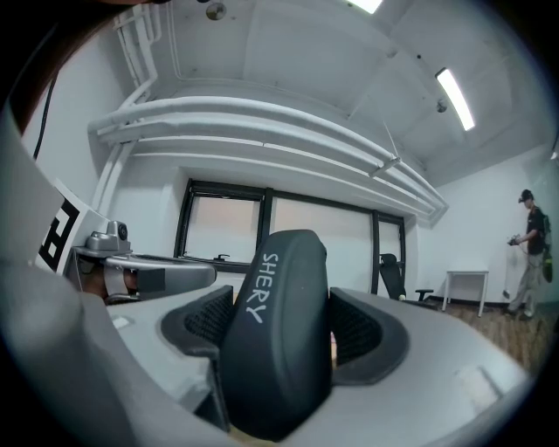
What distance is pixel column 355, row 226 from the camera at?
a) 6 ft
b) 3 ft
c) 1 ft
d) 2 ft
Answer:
a
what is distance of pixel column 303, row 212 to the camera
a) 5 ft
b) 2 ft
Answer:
a
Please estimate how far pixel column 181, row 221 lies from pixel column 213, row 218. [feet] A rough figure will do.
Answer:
1 ft
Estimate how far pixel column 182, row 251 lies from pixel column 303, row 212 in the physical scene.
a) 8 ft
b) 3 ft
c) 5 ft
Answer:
c
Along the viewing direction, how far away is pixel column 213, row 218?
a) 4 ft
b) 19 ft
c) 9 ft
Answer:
a
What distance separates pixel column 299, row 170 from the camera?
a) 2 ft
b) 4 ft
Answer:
b
